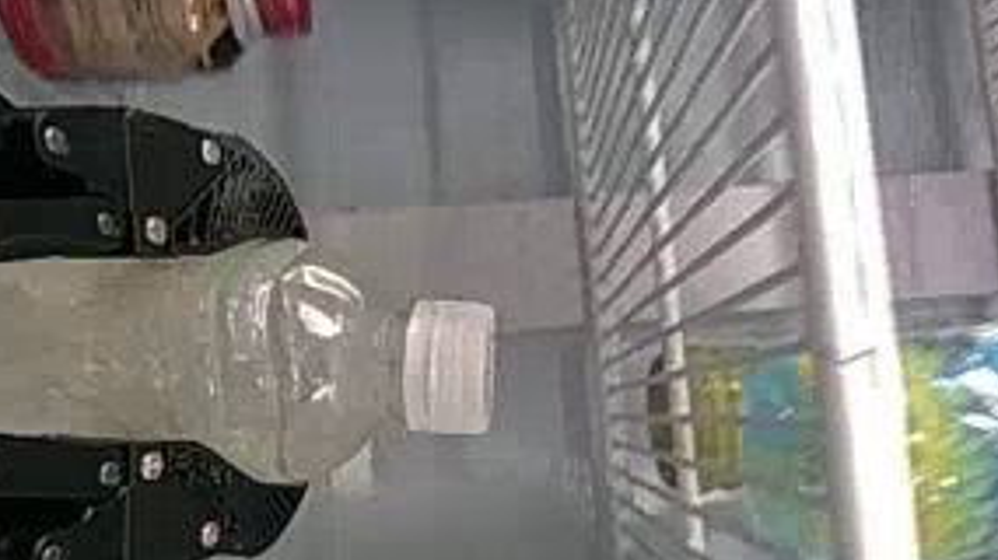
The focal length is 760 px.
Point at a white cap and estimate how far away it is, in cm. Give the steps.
Pixel: (453, 327)
Opposite edges: (448, 302), (448, 432)
Span in the image = 432 - 302 = 130 px
Real span ≈ 2.7 cm
Depth = focal length · real span / span in the image = 760 · 2.7 / 130 = 15.8 cm
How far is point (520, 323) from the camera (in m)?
0.480
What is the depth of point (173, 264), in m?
0.143
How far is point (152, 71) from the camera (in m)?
0.351
